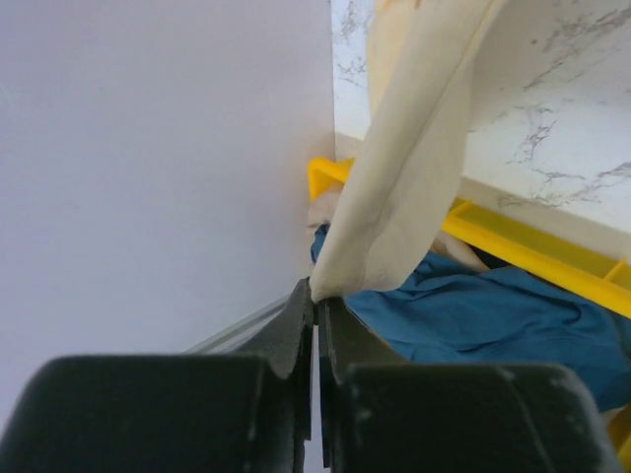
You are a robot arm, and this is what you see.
Report the depth value at the surface at x=589, y=151. Answer in meters. Use a full sentence. Measured from the camera, the surface at x=589, y=151 is 0.269 metres away.
Is it more than 0.51 metres from the camera to the surface at x=101, y=22? Return a boolean. false
Nearer to camera: the surface at x=174, y=122, or the surface at x=576, y=274? Use a full sentence. Between the surface at x=174, y=122 and the surface at x=576, y=274, the one that comes first in depth is the surface at x=576, y=274.
